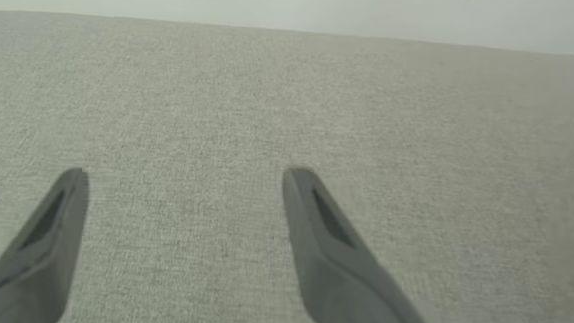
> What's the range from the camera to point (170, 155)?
0.252 m
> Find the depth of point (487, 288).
0.221 m
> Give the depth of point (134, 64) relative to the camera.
0.335 m
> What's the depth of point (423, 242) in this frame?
0.234 m
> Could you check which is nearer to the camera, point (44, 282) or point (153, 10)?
point (44, 282)
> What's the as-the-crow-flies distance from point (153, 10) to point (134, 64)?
0.291 m
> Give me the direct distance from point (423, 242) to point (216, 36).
0.244 m
